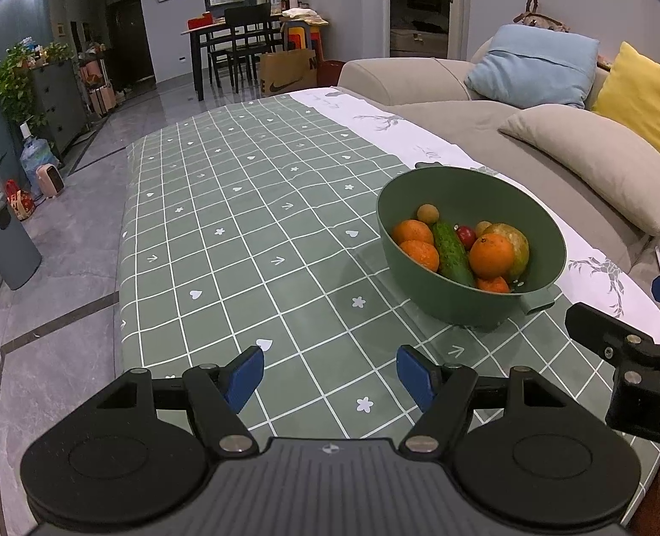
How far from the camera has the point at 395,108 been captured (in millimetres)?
761

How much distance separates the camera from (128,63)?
11.450 feet

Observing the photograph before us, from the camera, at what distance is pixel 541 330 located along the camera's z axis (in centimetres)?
27.3

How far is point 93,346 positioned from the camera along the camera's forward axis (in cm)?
73.3

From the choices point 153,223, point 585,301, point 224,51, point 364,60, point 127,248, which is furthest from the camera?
point 224,51

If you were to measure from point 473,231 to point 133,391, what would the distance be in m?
0.374

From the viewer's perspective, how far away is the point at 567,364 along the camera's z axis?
0.243 meters

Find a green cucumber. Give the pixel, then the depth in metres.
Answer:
(452, 253), 0.291 metres

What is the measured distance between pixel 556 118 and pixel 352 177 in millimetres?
514

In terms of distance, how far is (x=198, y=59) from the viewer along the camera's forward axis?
233.4 centimetres

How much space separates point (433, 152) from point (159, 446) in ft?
1.989

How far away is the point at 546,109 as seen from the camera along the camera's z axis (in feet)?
1.846

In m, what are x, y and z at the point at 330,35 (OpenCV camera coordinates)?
(0.000, -2.071, 2.261)

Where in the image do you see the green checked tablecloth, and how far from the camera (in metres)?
(226, 231), 0.403 metres

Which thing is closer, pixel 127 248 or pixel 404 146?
pixel 127 248

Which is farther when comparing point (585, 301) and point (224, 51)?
point (224, 51)

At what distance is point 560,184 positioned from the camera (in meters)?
0.478

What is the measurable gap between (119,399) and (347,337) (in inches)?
8.97

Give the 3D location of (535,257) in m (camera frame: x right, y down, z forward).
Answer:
(0.223, -0.013, 0.293)
